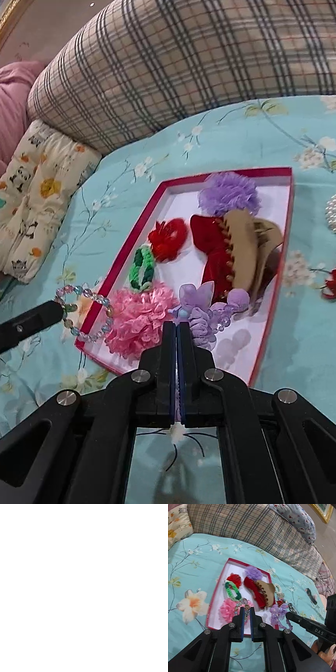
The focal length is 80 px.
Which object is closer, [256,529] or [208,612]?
[208,612]

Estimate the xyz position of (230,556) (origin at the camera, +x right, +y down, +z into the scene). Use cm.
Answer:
(-9.9, -15.2, 35.2)

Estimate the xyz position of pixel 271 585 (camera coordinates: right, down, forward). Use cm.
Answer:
(7.2, -0.9, 28.6)

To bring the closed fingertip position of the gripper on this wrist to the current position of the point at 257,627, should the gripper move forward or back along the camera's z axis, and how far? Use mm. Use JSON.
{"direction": "back", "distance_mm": 51}

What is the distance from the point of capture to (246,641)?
0.177 meters

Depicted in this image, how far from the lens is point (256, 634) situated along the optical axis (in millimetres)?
69

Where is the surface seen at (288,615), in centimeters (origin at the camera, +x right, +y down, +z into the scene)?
(8.9, 6.6, 17.3)

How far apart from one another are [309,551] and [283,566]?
1.241 feet

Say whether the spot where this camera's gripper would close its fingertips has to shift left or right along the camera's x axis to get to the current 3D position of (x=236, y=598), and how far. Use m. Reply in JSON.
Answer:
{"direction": "left", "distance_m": 0.034}

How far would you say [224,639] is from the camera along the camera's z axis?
0.056 meters

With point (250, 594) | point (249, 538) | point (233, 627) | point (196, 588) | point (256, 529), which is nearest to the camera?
point (233, 627)

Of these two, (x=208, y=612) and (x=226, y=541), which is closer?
(x=208, y=612)

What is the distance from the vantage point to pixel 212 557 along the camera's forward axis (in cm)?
30.3

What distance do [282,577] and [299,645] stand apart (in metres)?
0.455

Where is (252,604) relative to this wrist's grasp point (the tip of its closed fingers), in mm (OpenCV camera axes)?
(9, 14, 113)

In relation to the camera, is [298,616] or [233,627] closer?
[233,627]

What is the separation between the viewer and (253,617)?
0.312 ft

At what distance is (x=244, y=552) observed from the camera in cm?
40.0

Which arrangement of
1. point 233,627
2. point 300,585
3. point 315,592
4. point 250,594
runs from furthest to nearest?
point 315,592
point 300,585
point 250,594
point 233,627

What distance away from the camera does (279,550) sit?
20.06 inches

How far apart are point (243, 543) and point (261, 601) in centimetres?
35.9

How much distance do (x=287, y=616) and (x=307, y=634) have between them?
0.237m

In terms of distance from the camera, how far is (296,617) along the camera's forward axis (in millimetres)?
155

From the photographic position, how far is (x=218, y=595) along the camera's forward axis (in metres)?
0.230

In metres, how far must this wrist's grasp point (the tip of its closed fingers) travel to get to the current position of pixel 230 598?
0.103

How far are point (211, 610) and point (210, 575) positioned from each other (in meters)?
0.135

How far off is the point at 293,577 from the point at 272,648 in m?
0.560
